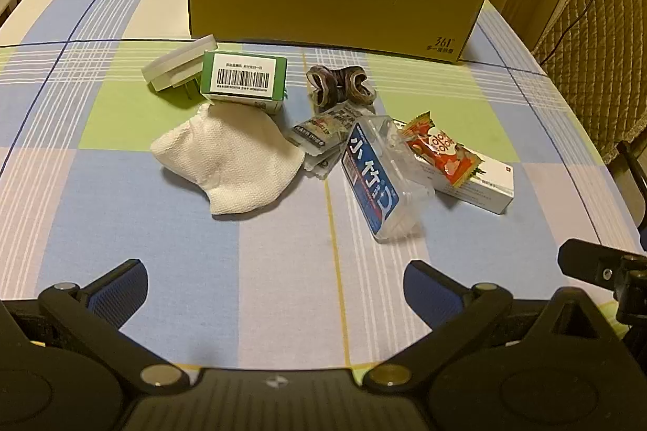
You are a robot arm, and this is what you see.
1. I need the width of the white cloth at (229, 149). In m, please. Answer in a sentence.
The estimated width of the white cloth at (229, 149) is 0.087 meters.
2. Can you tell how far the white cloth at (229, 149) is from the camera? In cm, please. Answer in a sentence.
In this image, the depth of the white cloth at (229, 149) is roughly 28.0 centimeters.
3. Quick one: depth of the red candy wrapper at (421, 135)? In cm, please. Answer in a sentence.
Relative to the camera, the red candy wrapper at (421, 135) sits at a depth of 31.1 centimeters.
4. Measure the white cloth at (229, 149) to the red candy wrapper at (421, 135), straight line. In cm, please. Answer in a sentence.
The 3D distance between the white cloth at (229, 149) and the red candy wrapper at (421, 135) comes to 15.9 centimeters.
